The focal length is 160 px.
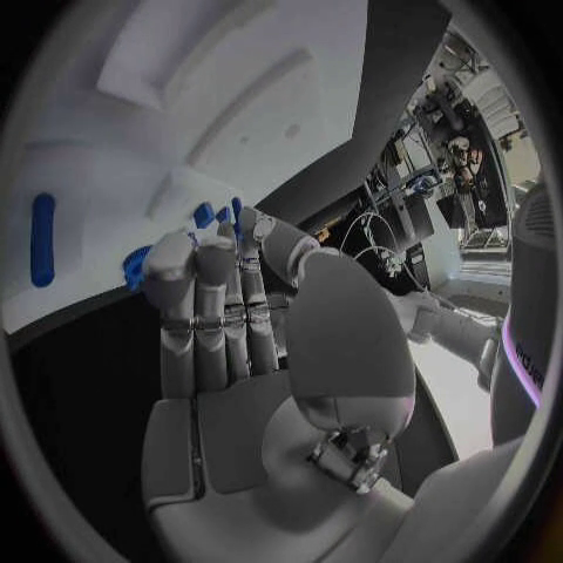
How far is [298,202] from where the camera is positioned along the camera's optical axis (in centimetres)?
38.7

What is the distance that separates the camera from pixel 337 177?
0.339 meters

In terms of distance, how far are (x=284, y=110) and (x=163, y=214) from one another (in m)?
0.142

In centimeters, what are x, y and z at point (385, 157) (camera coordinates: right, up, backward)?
(89.5, 81.8, -97.5)

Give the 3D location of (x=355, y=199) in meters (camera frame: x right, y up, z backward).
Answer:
(0.703, 0.580, -1.237)

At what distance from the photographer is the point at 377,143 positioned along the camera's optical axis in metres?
0.235

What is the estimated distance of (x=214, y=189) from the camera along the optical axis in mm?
156

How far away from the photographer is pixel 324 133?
0.502 ft

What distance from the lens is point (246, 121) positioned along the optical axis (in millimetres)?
94

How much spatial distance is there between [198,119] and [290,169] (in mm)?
151

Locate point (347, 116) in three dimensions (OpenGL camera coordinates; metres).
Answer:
(0.083, 0.155, -0.137)

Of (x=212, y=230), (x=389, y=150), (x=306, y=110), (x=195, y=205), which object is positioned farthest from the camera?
(x=389, y=150)

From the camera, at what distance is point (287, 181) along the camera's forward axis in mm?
252

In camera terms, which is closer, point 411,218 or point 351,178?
point 351,178

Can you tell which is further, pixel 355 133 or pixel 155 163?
pixel 355 133

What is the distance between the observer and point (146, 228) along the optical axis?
13.5 centimetres

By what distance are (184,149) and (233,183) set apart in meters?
0.079

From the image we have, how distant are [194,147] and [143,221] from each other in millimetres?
85

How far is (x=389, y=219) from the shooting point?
40.99 inches

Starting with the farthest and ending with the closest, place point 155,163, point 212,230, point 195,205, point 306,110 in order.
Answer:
point 212,230, point 195,205, point 306,110, point 155,163

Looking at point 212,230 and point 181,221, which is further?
point 212,230

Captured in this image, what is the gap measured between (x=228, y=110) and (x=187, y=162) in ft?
0.159

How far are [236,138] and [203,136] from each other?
0.027m
